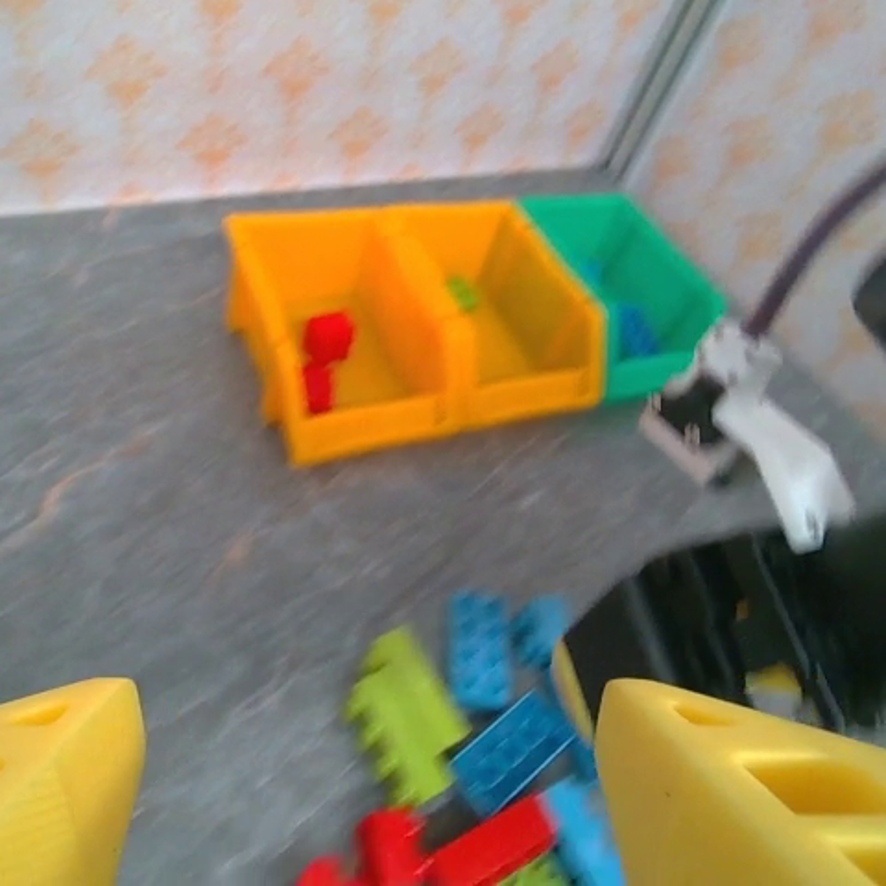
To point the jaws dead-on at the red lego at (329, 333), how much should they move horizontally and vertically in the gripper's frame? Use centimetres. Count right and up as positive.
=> -3.0, -8.1
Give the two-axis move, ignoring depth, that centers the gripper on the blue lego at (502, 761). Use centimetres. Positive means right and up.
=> 6.8, -22.9
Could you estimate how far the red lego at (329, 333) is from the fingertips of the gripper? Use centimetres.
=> 43.7
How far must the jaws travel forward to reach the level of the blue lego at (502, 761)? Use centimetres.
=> 18.9
